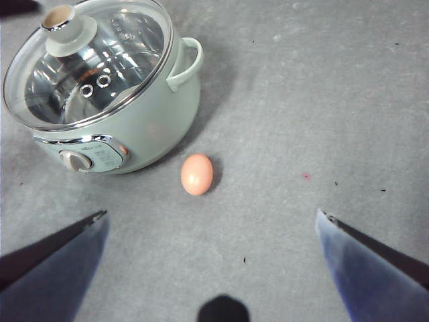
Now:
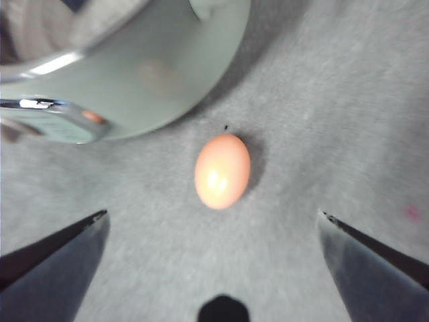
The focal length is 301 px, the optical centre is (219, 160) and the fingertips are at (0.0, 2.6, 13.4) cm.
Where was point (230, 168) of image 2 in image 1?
[201, 171]
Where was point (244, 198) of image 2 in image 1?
[213, 191]
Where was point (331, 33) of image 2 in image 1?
[247, 98]
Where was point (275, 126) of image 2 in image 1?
[224, 149]
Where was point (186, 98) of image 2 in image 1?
[170, 138]
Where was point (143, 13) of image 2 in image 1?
[143, 89]
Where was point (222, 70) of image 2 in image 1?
[190, 120]
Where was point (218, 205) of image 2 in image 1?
[196, 193]
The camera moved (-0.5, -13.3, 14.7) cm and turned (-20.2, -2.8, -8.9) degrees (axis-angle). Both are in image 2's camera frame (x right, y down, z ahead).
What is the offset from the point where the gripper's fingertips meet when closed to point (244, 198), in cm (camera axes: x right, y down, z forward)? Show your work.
Same point in image 1: (213, 191)
Lens distortion: small
Without the rotation = (213, 191) rotated by (20.2, 2.8, 8.9) degrees = (231, 83)
Shift in y = 83 - 198 = -115 px
Pixels from centre = 83 - 160 = -77 px
Depth = (focal length * move down - pixels from centre * move ahead) / shift = (301 * (-13.3) - (-77) * 14.7) / (-115) = (-4003.3 - (-1131.9)) / (-115) = -2871.4 / (-115) = 25.0 cm
Right of the camera = (x - centre x) * depth / focal length = (244 - 219) * 25.0 / 301 = 2.1 cm
Down from the camera = (y - centre y) * depth / focal length = (198 - 160) * 25.0 / 301 = 3.2 cm
From the fingertips = (right, down, depth) - fingertips = (2.1, 3.2, 25.0) - (0.0, 2.6, 13.4) = (2.1, 0.6, 11.6) cm
Between the fingers? no
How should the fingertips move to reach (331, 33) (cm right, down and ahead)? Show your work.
Same point in image 1: (247, 98)
Lens distortion: small
Without the rotation = (247, 98) rotated by (20.2, 2.8, 8.9) degrees = (287, -20)
Shift in y = -20 - 33 = -53 px
Pixels from centre = -20 - 160 = -180 px
Depth = (focal length * move down - pixels from centre * move ahead) / shift = (301 * (-13.3) - (-180) * 14.7) / (-53) = (-4003.3 - (-2646)) / (-53) = -1357.3 / (-53) = 25.6 cm
Right of the camera = (x - centre x) * depth / focal length = (331 - 219) * 25.6 / 301 = 9.5 cm
Down from the camera = (y - centre y) * depth / focal length = (33 - 160) * 25.6 / 301 = -10.8 cm
From the fingertips = (right, down, depth) - fingertips = (9.5, -10.8, 25.6) - (0.0, 2.6, 13.4) = (9.5, -13.4, 12.2) cm
Between the fingers? no
